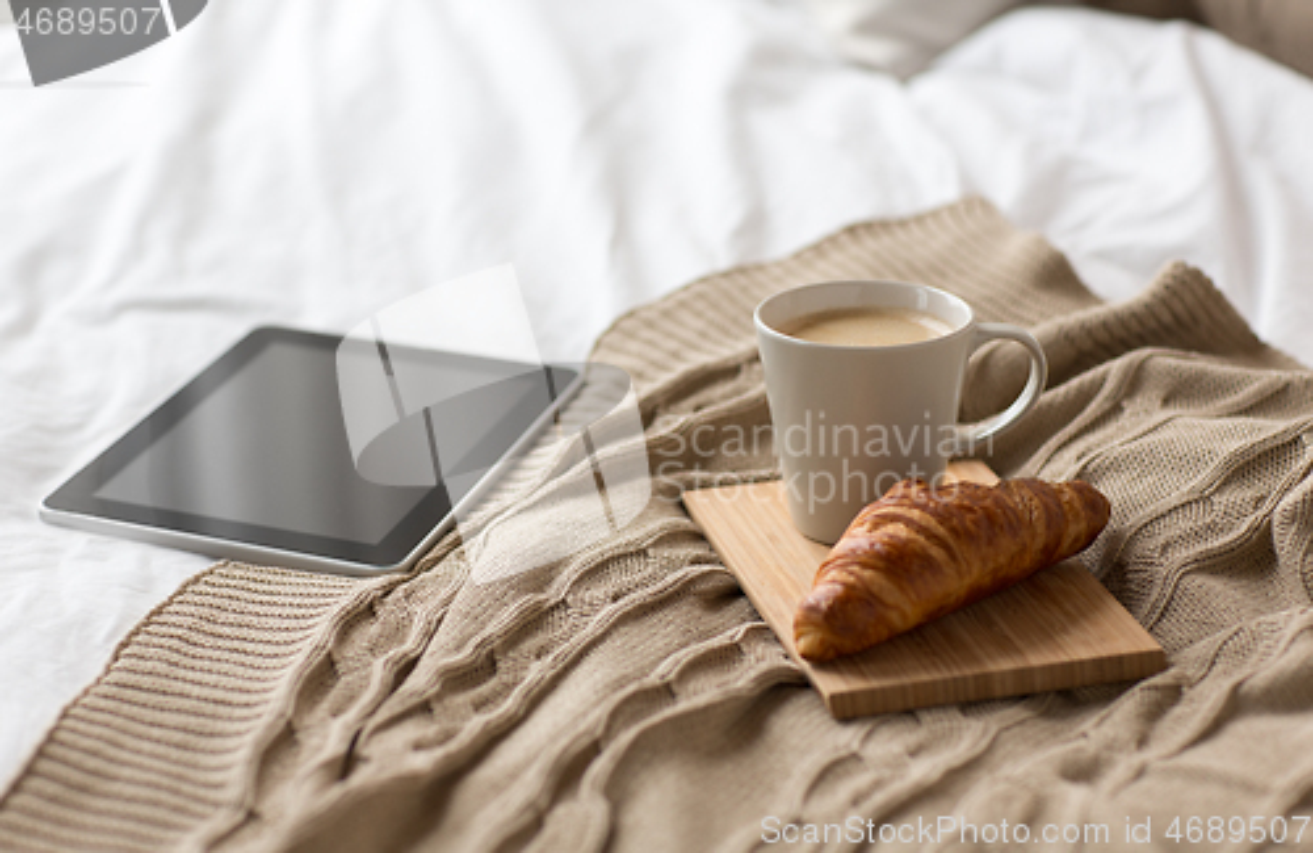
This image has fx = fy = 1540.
<question>Please determine how far apart the white ceramic mug @ x=873, y=397 and the wooden cutting board @ x=946, y=646 are. A rough figure will do. Answer in a sentence.</question>
<answer>Going straight from the white ceramic mug @ x=873, y=397 to the wooden cutting board @ x=946, y=646 covers 10 centimeters.</answer>
<question>Please determine how far apart the tablet computer @ x=305, y=455 and the croissant @ x=938, y=557 are. A rough figure will do. Answer in a sentence.</question>
<answer>Going straight from the tablet computer @ x=305, y=455 to the croissant @ x=938, y=557 covers 31 centimeters.</answer>
<question>which is nearer, the tablet computer @ x=305, y=455 or the croissant @ x=938, y=557
Answer in a sentence.</question>
<answer>Looking at the tablet computer @ x=305, y=455 and the croissant @ x=938, y=557, what sits nearer the lens is the croissant.</answer>
<question>Could you tell me the width of the white ceramic mug @ x=873, y=397? A rough figure will do. Answer in a sentence.</question>
<answer>Width-wise, the white ceramic mug @ x=873, y=397 comes in at 11 centimeters.</answer>
<question>wondering how long the wooden cutting board @ x=946, y=646 is
A rough figure will do. Answer in a sentence.</question>
<answer>The length of the wooden cutting board @ x=946, y=646 is about 18 centimeters.</answer>
<question>Next: overall length of the croissant @ x=938, y=557. A rough figure will do. Answer in a sentence.</question>
<answer>In real life, the croissant @ x=938, y=557 is about 12 centimeters long.</answer>
<question>Work out how far the wooden cutting board @ x=946, y=646 is from the camera's viewpoint. A rough figure will do. Answer in a sentence.</question>
<answer>The wooden cutting board @ x=946, y=646 sits 57 centimeters from the camera.</answer>
<question>Let me know the depth of the white ceramic mug @ x=873, y=397. A rough figure will do. Answer in a sentence.</question>
<answer>From where the picture was taken, the white ceramic mug @ x=873, y=397 is about 60 centimeters away.</answer>
